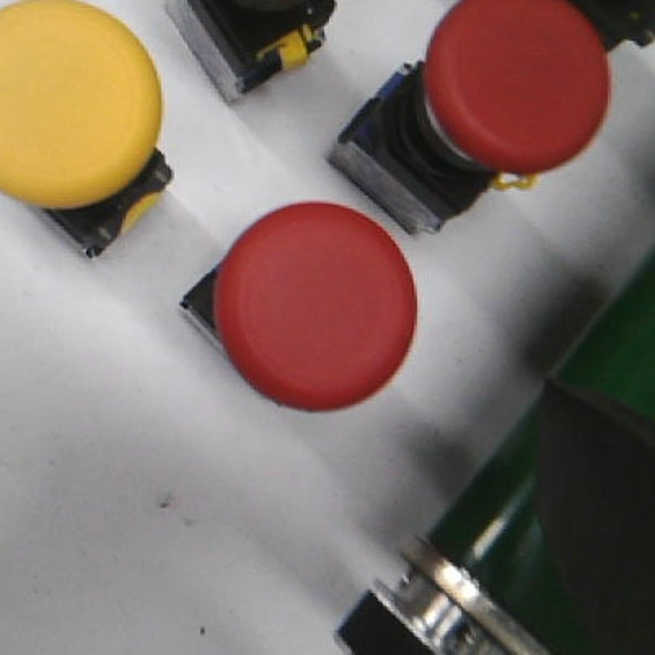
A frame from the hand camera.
narrower than 2 inches, the red button seen at (315, 287)? Write 1 for yes and 0 for no.
1
If you stretched a string from the yellow button seen at (54, 88) straight to the red button seen at (315, 287), how long would it be (inches)? Leave out the unit.
2.3
